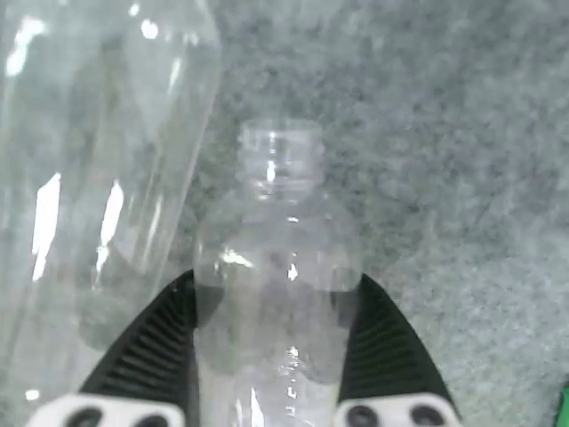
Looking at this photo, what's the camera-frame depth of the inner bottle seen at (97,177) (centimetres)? 11.4 centimetres
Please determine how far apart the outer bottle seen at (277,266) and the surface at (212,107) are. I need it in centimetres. 4.7 centimetres
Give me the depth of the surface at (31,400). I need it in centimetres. 14.3 centimetres
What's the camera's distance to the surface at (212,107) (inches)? 4.2 inches
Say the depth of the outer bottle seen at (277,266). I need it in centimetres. 11.3 centimetres
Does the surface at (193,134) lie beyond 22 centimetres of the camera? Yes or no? no
